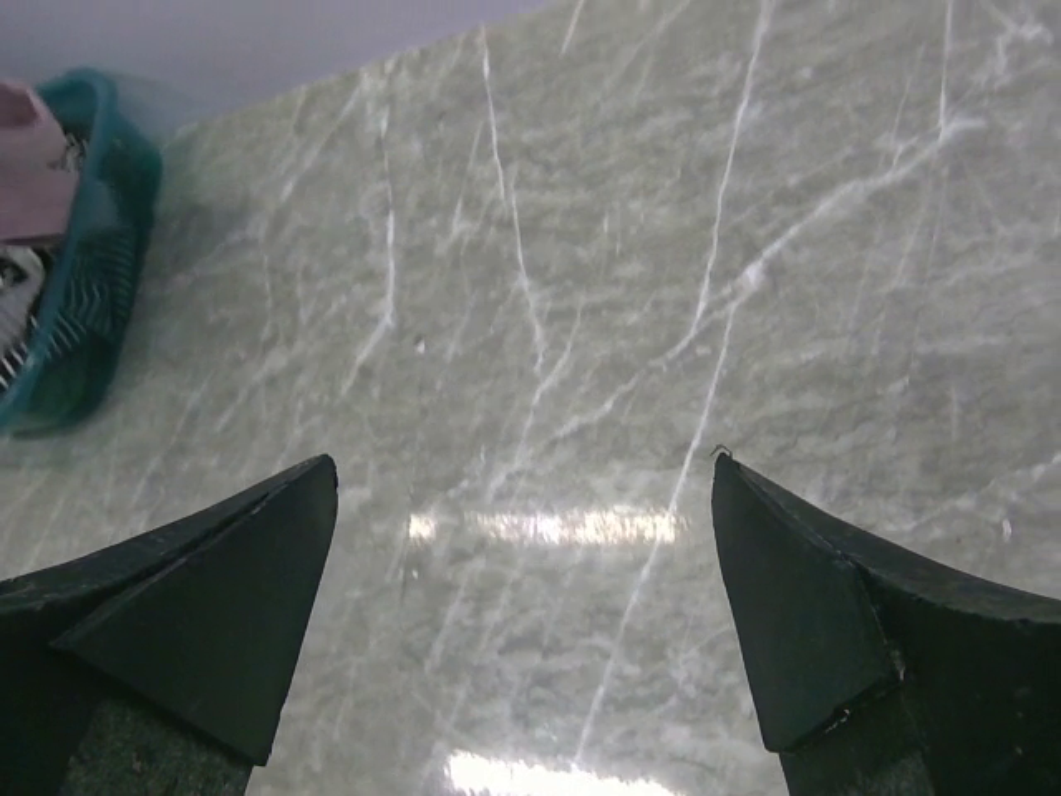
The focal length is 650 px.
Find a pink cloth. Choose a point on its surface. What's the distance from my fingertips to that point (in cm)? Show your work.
Where the fingertips would meet: at (520, 475), depth ≈ 14.9 cm
Pink cloth: at (38, 191), depth ≈ 53.9 cm
Forward = object depth − fingertip depth = 53.9 − 14.9 = 39.0 cm
Right of the fingertips ≈ -41.7 cm
Down from the fingertips ≈ -18.8 cm
Total distance = √(forward² + right² + down²) = √(39.0² + (-41.7)² + (-18.8)²) = 60.1 cm
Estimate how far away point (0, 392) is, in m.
0.53
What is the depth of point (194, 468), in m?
0.53
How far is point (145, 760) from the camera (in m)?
0.08
